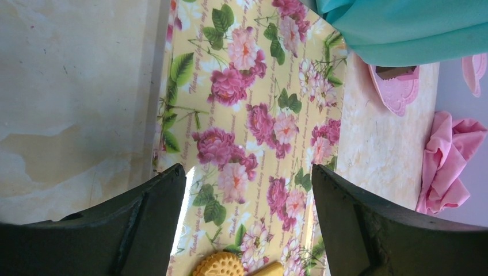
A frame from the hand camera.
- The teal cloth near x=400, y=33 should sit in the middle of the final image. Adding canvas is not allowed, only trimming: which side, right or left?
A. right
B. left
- B.
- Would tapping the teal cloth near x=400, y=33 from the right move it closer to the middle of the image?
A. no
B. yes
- B.
